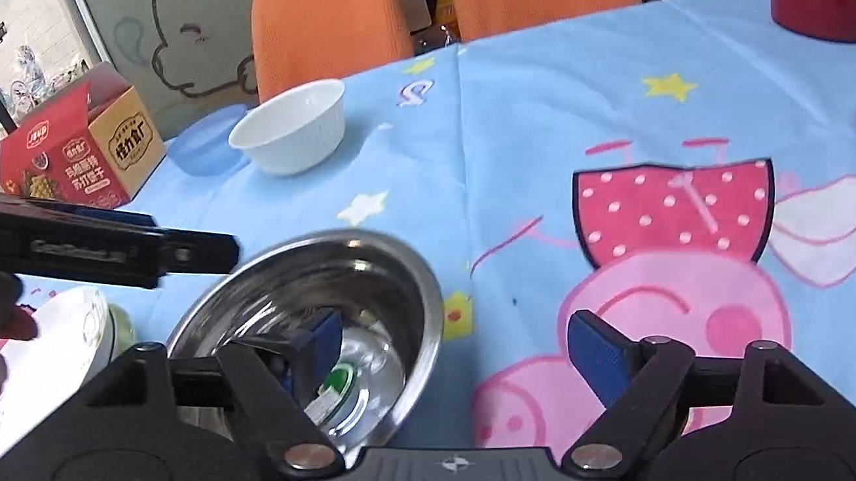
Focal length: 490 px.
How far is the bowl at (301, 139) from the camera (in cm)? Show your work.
Real size ≈ 8.8 cm
Edge pixels: (246, 155), (343, 107)
Size in the image = √((343 - 246)² + (155 - 107)²) = 108 px
Distance from the camera = focal length × real size / size in the image = 490 × 8.8 / 108 = 39.9 cm
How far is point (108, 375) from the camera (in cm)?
6.7
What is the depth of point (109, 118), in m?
0.465
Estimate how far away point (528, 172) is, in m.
0.308
